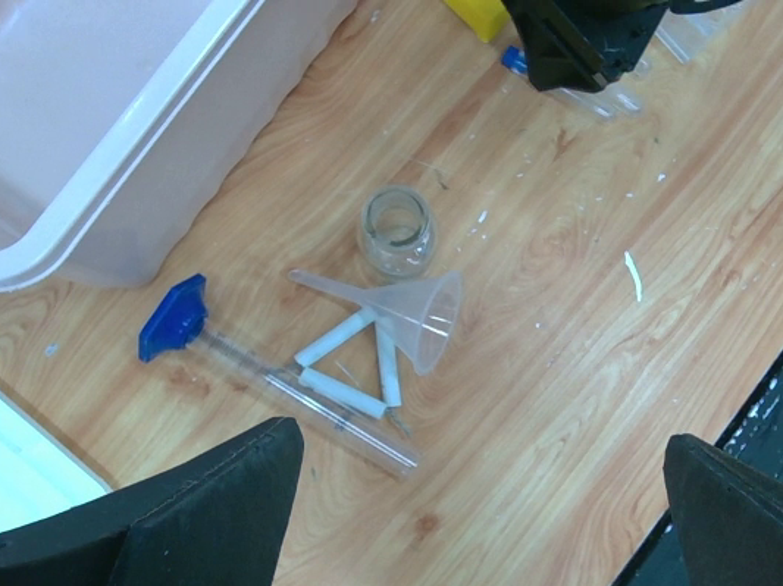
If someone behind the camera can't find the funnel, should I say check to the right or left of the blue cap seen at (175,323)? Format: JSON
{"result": "right"}

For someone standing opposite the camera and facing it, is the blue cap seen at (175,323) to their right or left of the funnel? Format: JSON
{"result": "right"}

